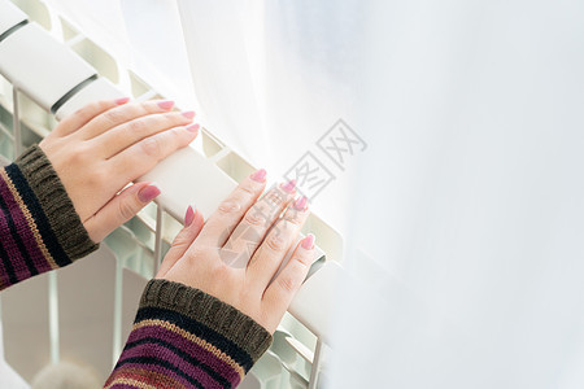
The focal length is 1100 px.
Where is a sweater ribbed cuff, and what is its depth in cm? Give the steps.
Location: (209, 314)
Edge pixels: (147, 284), (270, 344)
Apparent size = sqrt((270 - 147)^2 + (344 - 284)^2) = 137 px
True size: about 9.5 cm
Distance = focal length * true size / apparent size = 1100 * 9.5 / 137 = 76.3 cm
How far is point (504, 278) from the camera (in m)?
0.59
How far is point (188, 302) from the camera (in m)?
0.76
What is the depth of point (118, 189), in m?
0.83
